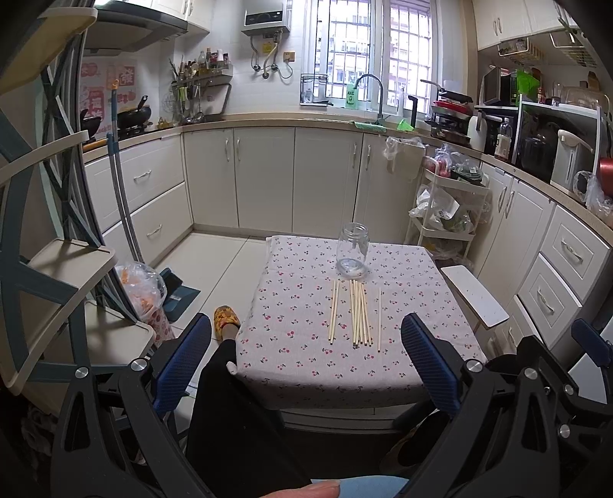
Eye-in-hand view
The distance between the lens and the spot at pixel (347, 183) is 133 cm.
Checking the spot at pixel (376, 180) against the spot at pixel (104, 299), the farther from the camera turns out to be the spot at pixel (376, 180).
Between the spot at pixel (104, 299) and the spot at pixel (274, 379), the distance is 37 cm.
